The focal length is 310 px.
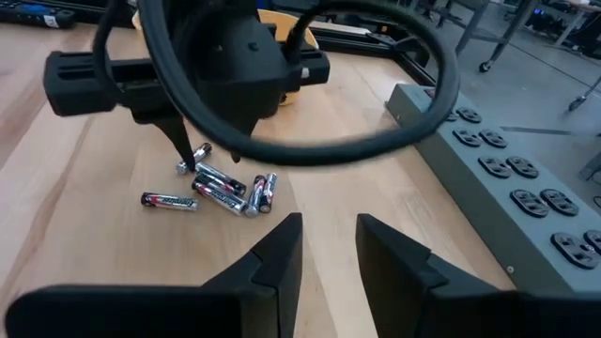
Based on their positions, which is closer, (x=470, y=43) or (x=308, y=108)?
(x=308, y=108)

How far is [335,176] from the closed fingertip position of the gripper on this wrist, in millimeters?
209

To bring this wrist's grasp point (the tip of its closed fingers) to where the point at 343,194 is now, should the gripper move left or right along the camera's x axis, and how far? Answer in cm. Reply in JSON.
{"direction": "right", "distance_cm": 2.9}

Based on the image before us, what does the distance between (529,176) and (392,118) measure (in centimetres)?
18.1

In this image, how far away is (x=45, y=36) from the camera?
1.320 ft

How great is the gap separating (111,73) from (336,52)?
1.575 feet

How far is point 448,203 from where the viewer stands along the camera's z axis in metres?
0.322

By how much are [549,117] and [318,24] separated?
124.70 inches

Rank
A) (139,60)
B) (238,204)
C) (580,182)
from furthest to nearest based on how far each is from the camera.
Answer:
(580,182)
(238,204)
(139,60)

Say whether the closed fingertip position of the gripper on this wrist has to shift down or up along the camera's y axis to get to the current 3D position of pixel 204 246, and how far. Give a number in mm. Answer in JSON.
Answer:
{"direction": "down", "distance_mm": 37}

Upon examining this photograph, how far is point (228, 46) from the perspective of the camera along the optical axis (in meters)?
0.150

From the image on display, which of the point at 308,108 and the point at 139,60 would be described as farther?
the point at 308,108

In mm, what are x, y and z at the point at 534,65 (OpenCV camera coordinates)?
(3187, -1457, 4135)

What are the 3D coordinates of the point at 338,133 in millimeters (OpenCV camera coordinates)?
(44, -46, 377)

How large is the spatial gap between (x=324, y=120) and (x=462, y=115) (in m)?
0.178

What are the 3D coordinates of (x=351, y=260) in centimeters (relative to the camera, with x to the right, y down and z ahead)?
(3.9, 7.2, 24.4)

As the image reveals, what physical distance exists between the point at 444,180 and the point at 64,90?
341mm

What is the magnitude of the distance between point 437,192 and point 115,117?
1.141 feet

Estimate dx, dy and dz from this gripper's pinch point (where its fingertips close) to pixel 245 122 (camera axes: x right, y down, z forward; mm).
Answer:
(-42, -45, 57)

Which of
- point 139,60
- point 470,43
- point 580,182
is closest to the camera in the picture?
point 139,60

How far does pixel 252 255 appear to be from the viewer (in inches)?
2.77

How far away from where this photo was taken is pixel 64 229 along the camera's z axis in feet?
0.693

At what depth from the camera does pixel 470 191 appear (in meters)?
0.305

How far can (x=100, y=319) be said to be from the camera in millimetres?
35

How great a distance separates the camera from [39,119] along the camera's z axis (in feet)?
0.936

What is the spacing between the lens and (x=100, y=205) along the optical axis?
0.232m

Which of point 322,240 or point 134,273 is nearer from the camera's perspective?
point 134,273
